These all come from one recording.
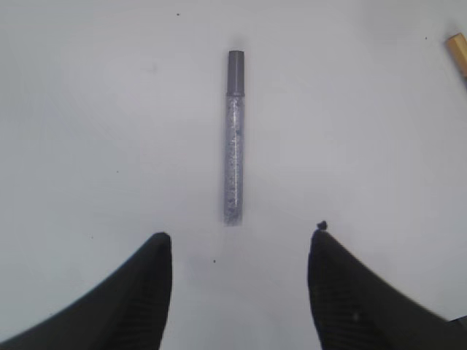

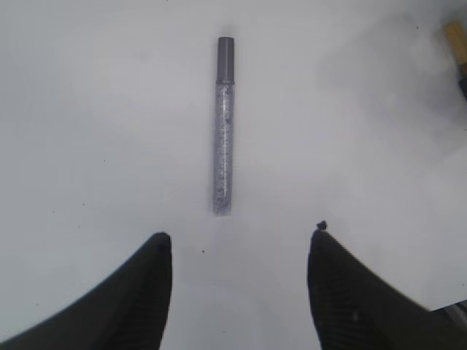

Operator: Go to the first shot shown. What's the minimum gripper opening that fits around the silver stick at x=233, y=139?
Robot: 1.4 cm.
